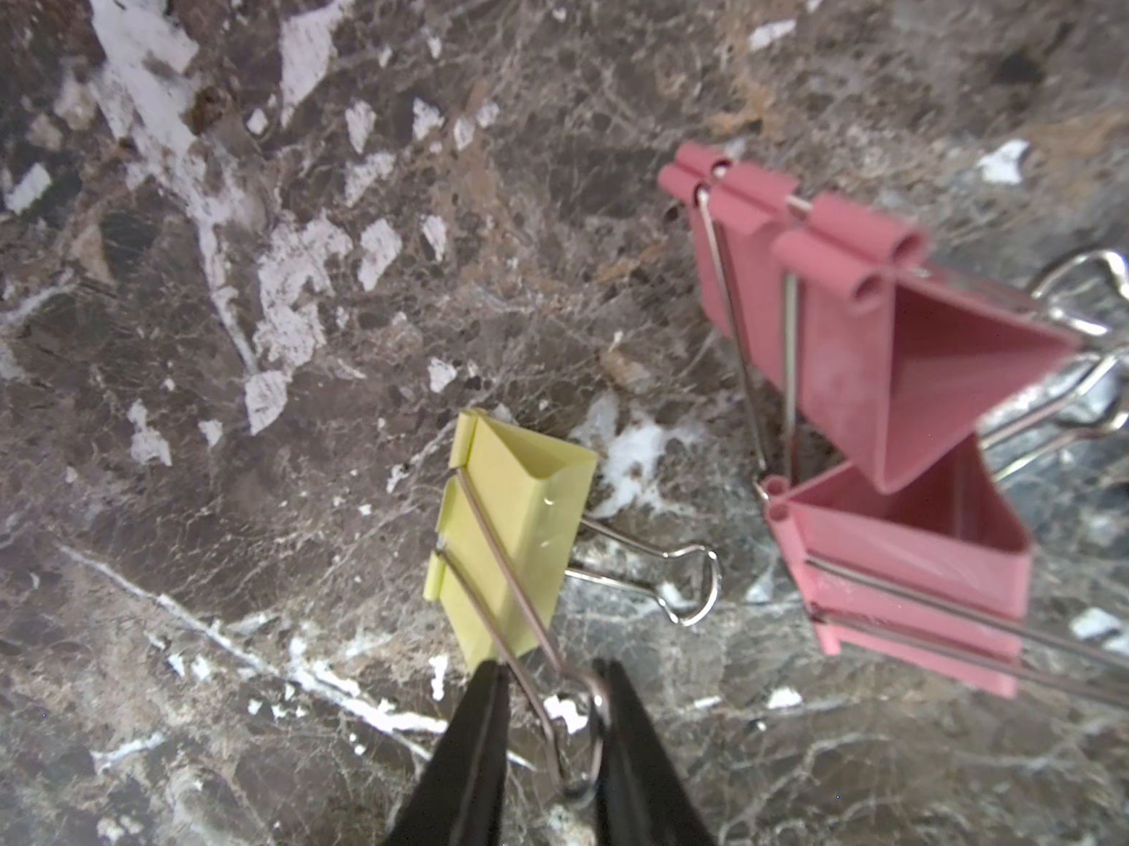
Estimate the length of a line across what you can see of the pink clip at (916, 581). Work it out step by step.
Real size: about 3.9 cm
Opposite edges: (807, 604), (1032, 558)
Apparent size = sqrt((1032 - 807)^2 + (604 - 558)^2) = 230 px
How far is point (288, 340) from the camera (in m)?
0.127
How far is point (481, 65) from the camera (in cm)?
10.1
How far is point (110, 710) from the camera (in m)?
0.180
